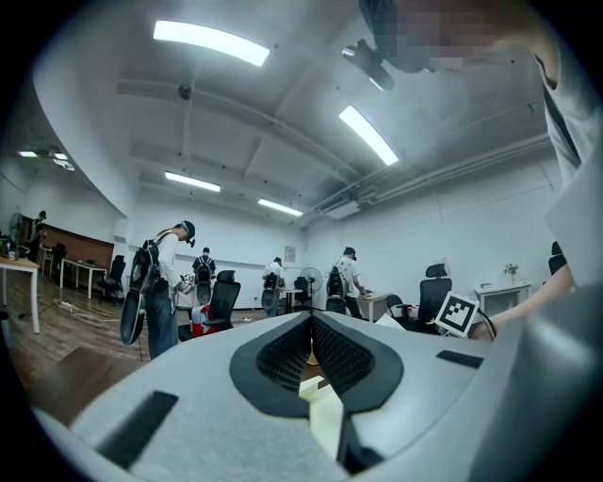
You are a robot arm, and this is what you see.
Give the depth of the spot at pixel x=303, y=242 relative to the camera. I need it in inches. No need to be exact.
209in
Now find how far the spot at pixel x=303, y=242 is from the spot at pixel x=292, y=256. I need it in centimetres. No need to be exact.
72cm
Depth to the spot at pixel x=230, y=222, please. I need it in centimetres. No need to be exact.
388cm
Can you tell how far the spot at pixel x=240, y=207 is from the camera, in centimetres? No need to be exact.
387cm
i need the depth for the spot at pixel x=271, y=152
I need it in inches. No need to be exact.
101in
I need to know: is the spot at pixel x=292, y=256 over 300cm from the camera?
yes
